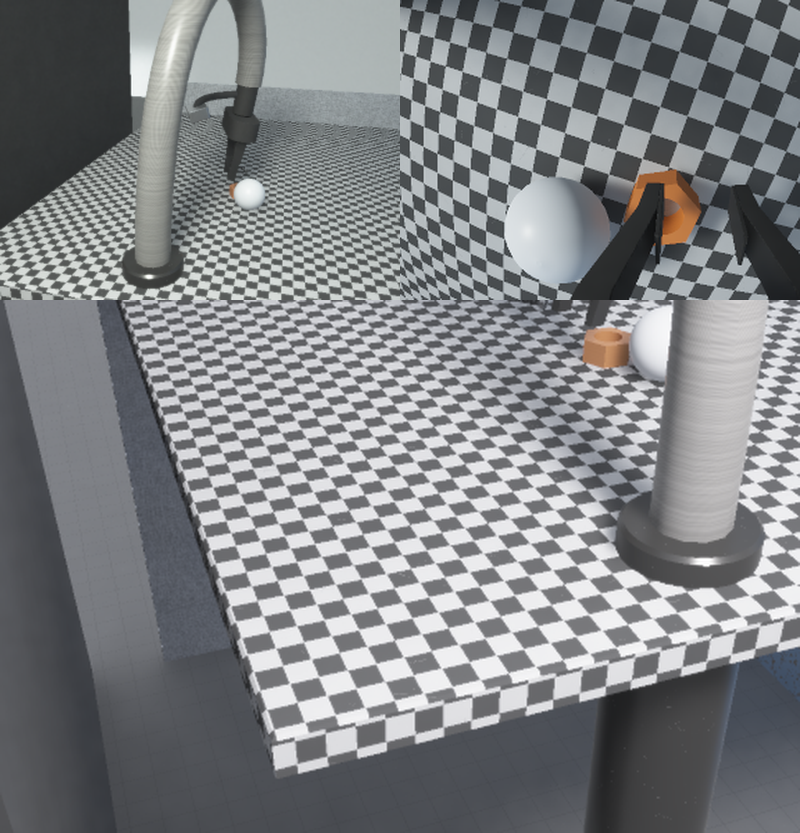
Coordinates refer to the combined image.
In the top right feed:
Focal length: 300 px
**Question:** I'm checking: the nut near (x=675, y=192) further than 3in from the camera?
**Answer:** yes

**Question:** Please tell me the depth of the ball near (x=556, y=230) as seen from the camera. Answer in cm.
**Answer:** 13.8cm

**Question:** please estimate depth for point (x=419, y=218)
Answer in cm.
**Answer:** 23.8cm

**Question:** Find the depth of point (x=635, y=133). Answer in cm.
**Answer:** 17.1cm

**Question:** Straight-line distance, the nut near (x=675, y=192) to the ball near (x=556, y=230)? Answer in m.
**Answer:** 0.065m

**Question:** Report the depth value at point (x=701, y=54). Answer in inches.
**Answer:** 5.8in

